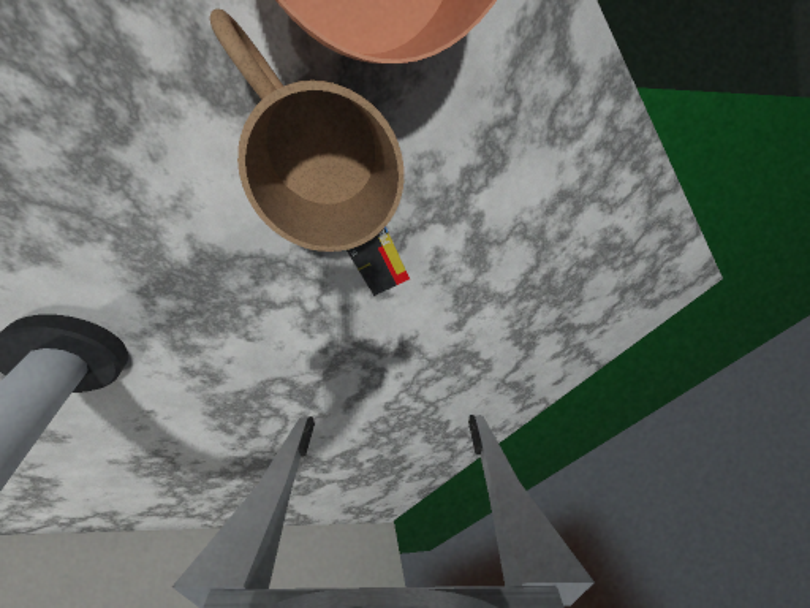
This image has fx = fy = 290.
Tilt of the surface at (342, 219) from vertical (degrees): 2°
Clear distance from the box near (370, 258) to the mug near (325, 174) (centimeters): 2.3 centimeters
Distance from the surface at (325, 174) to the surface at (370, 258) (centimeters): 8.5 centimeters
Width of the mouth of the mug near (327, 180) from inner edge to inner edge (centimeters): 8.8 centimeters
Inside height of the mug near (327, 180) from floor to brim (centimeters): 7.9 centimeters
